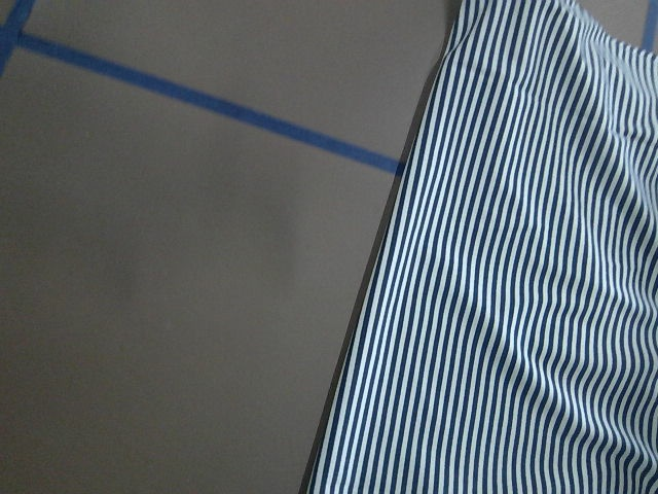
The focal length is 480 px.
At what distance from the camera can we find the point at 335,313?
28.6cm

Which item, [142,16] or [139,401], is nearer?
[139,401]

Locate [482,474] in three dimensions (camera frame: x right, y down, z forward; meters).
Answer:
(0.093, 0.137, 0.290)

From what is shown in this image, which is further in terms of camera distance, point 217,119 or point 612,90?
point 612,90

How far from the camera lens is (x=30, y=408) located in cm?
25.3

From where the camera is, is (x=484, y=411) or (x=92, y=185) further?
(x=484, y=411)

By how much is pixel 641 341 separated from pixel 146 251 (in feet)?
1.059

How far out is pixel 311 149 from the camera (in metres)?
0.296

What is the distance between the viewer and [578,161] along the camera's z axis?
1.091 feet

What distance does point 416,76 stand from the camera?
0.314 meters

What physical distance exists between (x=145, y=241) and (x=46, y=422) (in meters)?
0.109

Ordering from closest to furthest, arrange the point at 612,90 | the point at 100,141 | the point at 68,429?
the point at 68,429
the point at 100,141
the point at 612,90

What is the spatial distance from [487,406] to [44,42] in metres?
0.341

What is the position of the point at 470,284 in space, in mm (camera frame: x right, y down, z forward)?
(89, 22, 301)

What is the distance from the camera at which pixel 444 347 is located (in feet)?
0.972

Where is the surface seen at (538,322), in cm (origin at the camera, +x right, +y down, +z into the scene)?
(13.4, 4.7, 30.8)

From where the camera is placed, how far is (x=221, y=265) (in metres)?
0.279

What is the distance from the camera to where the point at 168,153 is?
0.281m

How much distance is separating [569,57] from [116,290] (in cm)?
32.5

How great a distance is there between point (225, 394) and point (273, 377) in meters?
0.028

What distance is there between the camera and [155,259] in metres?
0.273

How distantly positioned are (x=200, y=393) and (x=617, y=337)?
0.881 ft

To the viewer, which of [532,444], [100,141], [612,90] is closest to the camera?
[100,141]
